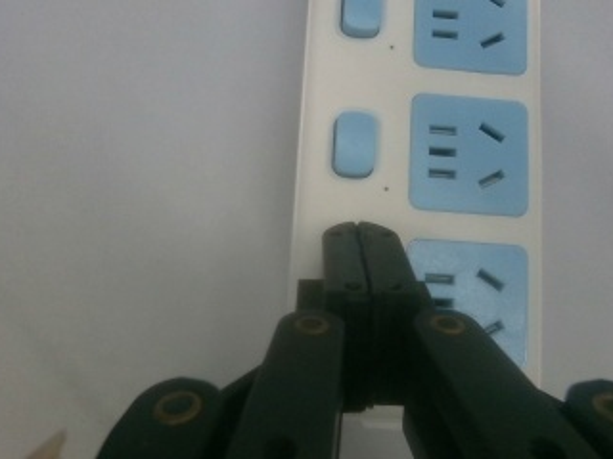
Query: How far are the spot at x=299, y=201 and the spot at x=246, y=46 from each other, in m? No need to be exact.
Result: About 0.07 m
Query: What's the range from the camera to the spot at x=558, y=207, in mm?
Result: About 145 mm
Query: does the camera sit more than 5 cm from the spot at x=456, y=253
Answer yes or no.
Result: Yes
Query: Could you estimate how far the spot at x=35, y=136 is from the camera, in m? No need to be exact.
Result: About 0.14 m
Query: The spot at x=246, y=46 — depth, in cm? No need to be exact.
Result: About 15 cm
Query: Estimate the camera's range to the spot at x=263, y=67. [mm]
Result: About 148 mm
